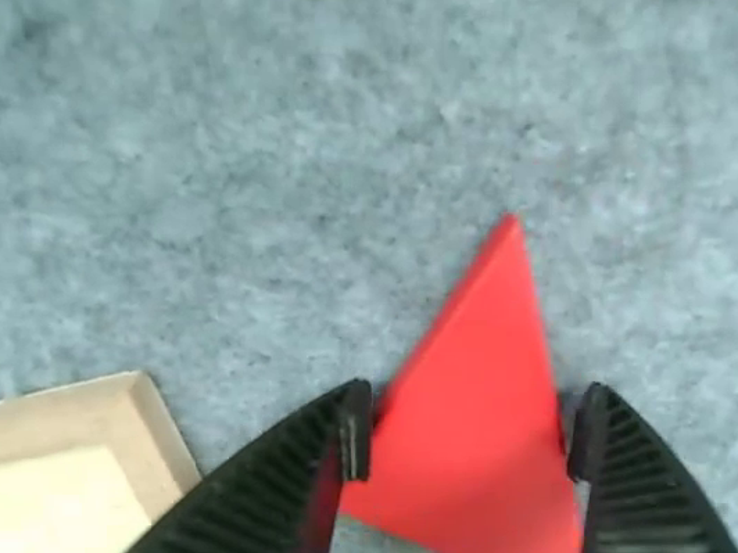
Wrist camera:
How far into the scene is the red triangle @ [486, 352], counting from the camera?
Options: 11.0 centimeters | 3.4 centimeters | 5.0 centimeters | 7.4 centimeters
11.0 centimeters
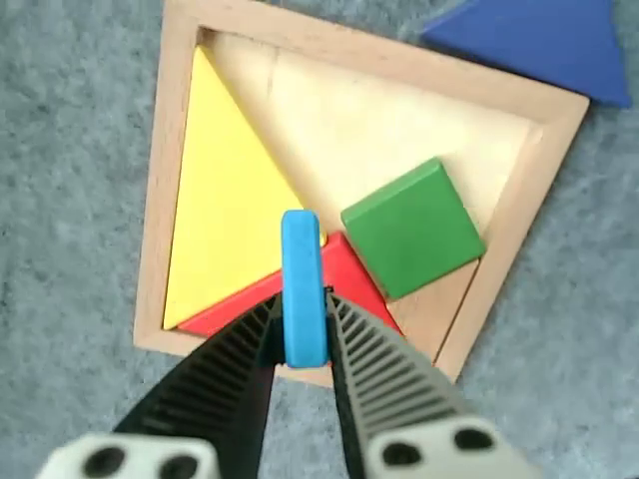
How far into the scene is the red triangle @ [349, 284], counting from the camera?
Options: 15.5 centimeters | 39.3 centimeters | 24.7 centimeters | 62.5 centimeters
15.5 centimeters
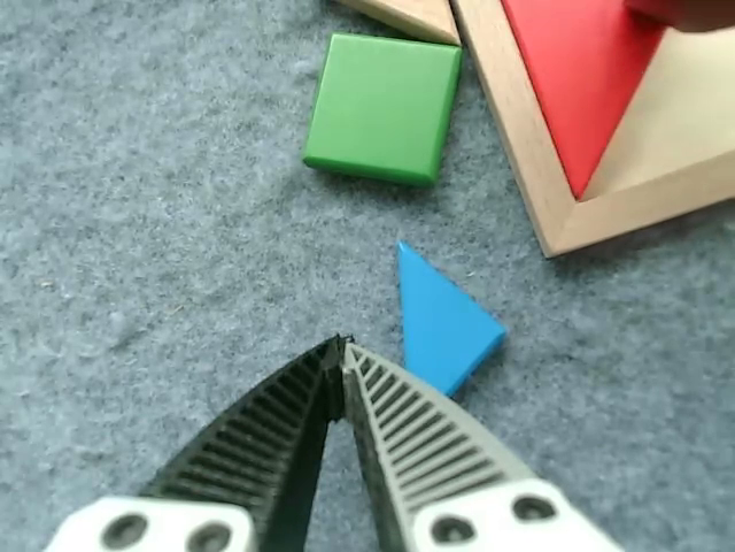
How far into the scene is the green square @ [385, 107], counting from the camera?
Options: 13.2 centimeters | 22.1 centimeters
13.2 centimeters
